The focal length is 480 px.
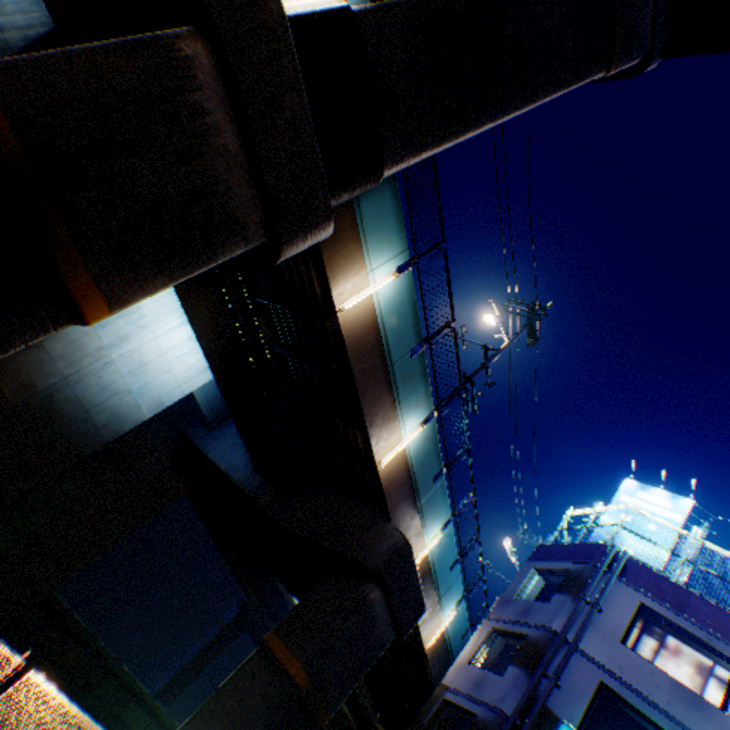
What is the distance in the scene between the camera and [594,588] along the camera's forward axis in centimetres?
1739

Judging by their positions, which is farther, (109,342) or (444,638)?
(444,638)

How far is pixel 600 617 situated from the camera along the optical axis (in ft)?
54.7

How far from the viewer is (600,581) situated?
57.6 feet

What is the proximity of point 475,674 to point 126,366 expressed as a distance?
633 inches

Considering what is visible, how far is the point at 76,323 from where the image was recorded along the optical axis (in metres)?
6.60

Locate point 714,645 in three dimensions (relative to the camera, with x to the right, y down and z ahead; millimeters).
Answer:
(10665, 8453, 15461)

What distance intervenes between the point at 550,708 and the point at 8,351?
16.9m

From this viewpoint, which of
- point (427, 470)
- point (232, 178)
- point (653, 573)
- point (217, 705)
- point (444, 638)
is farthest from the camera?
point (444, 638)

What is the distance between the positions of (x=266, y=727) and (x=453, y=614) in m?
10.0

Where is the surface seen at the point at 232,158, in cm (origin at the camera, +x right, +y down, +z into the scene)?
(-206, -322, 712)

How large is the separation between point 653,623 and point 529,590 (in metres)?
4.56

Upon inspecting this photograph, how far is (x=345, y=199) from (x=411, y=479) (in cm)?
928

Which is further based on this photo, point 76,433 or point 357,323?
point 76,433

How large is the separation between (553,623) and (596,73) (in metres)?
17.9

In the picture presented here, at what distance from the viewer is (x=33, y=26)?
39.0 feet

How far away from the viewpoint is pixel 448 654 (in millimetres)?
21671

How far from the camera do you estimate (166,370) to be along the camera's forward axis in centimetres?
1783

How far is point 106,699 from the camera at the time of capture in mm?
23624

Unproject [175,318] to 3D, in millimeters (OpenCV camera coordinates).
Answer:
(-6937, -1785, 17372)

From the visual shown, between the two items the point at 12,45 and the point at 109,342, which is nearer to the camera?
the point at 12,45

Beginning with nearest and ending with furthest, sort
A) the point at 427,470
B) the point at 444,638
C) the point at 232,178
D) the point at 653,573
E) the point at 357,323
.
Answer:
1. the point at 232,178
2. the point at 357,323
3. the point at 427,470
4. the point at 653,573
5. the point at 444,638

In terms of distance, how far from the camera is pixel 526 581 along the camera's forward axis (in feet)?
66.6
